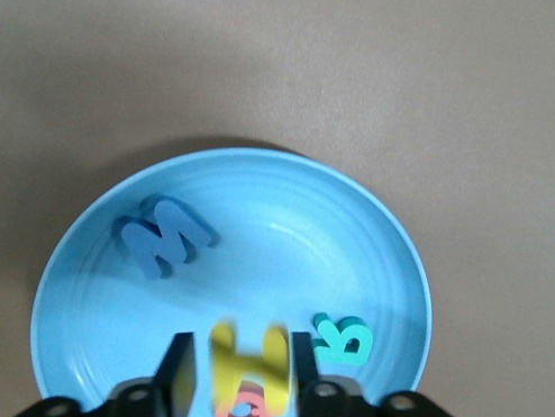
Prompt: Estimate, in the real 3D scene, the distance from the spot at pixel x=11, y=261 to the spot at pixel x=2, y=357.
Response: 0.06 meters

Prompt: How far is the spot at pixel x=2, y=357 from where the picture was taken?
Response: 0.23 meters

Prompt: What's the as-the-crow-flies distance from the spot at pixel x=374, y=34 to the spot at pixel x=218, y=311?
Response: 0.16 meters

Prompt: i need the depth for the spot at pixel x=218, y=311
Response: 0.23 meters

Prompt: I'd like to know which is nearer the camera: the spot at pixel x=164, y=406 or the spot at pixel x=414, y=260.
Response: The spot at pixel x=164, y=406

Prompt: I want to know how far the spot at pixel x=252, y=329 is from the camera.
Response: 0.24 meters

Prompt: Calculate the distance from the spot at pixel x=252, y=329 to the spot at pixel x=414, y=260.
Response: 0.09 meters

